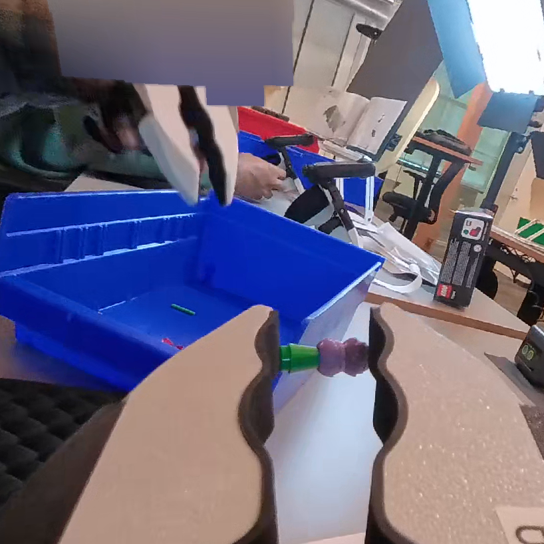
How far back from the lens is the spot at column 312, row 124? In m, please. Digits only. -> 1.501
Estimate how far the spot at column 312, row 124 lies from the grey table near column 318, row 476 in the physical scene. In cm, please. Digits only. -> 127.7
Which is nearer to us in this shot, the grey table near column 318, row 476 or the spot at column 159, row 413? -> spot at column 159, row 413
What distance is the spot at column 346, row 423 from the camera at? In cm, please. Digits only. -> 41.4
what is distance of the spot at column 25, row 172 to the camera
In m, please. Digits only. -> 0.939
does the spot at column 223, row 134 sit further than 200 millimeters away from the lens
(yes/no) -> yes
